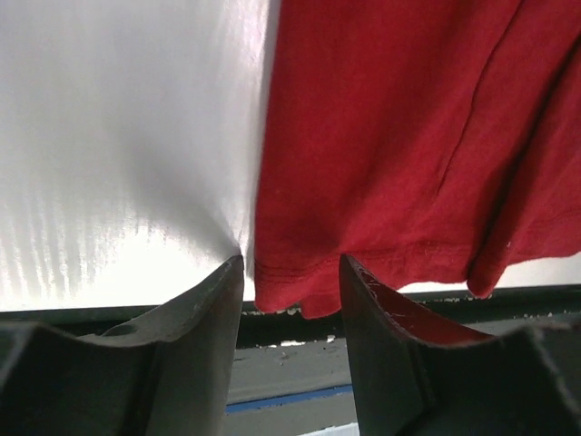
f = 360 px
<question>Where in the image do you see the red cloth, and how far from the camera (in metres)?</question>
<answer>(399, 136), 0.131 m</answer>
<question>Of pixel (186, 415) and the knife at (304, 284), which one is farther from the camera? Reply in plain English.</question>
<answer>No knife in view, so I can't say.</answer>
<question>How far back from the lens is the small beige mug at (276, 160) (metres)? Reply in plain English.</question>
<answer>I'd need a view that shows the small beige mug, and this one doesn't.</answer>
